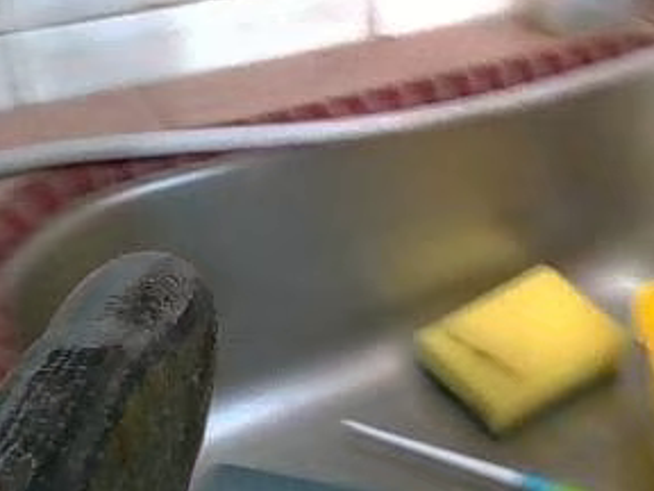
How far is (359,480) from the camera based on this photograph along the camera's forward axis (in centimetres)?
44.3

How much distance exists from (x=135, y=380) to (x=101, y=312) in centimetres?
1.2

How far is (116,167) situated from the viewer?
39.2 cm

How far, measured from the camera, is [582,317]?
0.49 meters

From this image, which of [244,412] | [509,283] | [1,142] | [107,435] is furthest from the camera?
[509,283]

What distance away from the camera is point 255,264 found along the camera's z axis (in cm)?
43.1

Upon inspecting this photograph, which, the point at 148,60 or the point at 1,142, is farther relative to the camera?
the point at 148,60

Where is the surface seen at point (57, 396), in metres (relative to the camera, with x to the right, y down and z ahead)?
(-0.021, 0.012, 0.073)

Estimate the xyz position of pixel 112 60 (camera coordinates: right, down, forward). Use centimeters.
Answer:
(-10.4, -9.0, 44.9)

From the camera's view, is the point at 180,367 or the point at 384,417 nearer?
the point at 180,367

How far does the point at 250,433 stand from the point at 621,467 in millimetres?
183

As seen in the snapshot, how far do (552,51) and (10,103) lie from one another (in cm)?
27.5

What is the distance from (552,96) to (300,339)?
176mm

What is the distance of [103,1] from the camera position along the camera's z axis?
437 millimetres

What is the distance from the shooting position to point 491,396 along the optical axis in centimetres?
45.4

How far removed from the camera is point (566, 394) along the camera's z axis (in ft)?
1.54

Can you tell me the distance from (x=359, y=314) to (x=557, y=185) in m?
0.13

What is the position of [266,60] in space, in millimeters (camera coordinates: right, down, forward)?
(-32, -97, 482)

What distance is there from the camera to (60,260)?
358 mm

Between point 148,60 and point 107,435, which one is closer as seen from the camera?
point 107,435

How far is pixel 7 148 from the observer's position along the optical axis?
38.8 cm

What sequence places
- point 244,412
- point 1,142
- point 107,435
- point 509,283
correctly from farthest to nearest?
1. point 509,283
2. point 244,412
3. point 1,142
4. point 107,435

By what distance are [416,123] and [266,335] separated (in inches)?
4.96
